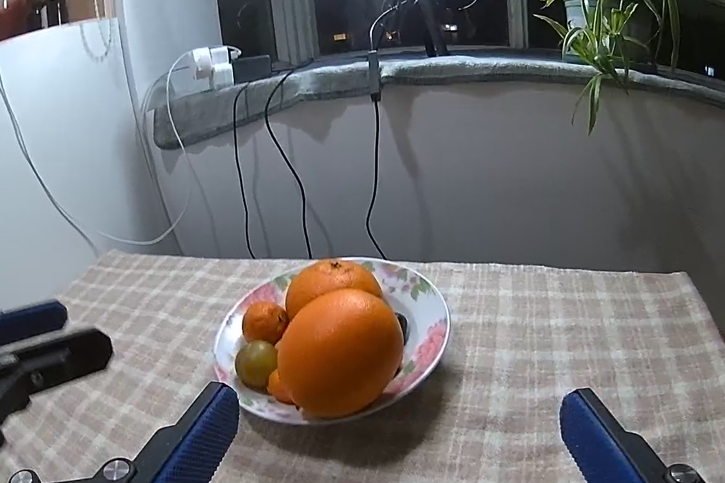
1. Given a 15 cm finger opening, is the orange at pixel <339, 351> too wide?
no
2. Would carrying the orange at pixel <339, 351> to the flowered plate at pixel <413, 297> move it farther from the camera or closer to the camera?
farther
